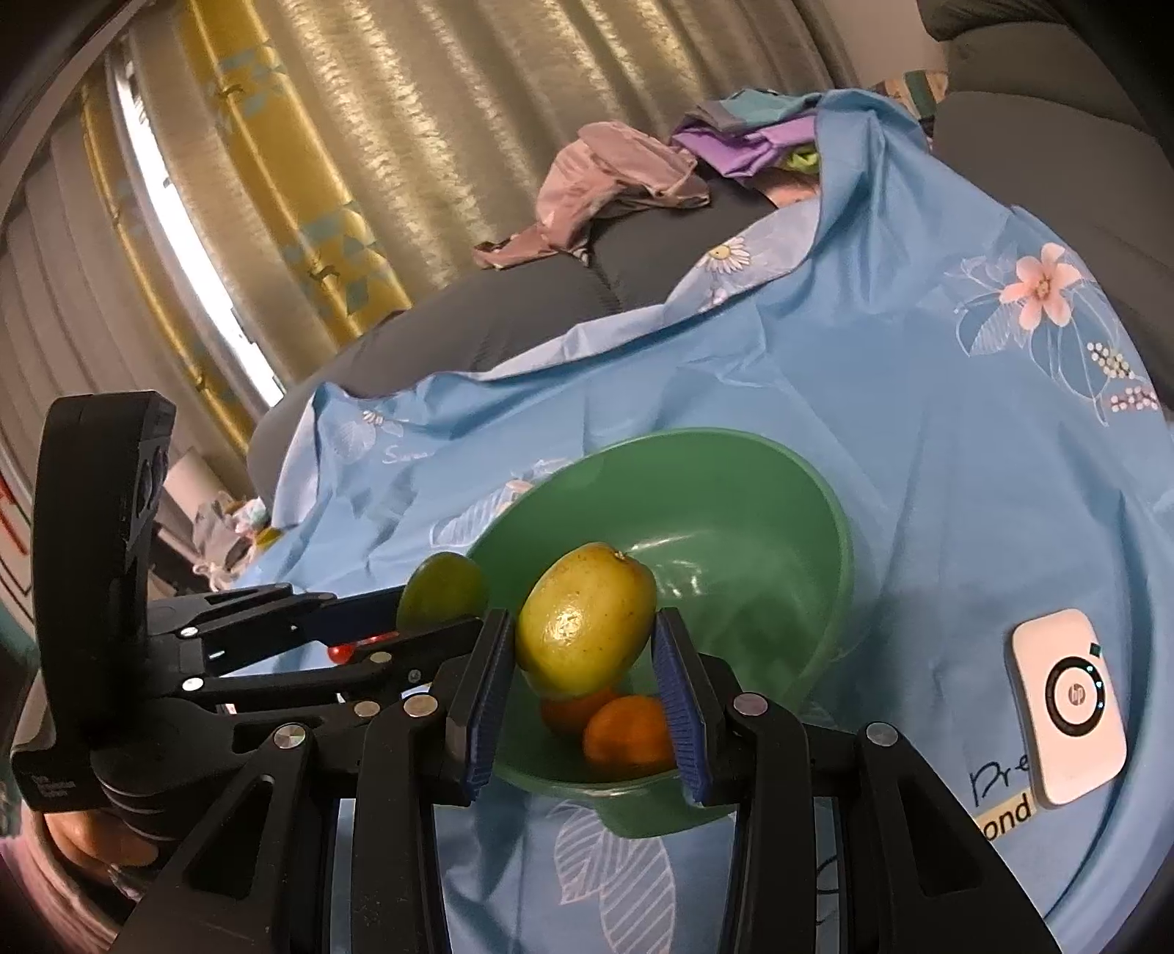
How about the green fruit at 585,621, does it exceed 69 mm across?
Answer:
No.
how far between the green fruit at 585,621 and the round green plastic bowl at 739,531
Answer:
18.0 cm.
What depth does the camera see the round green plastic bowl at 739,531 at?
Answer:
25.9 cm.
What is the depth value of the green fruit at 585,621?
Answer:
10.6 cm.
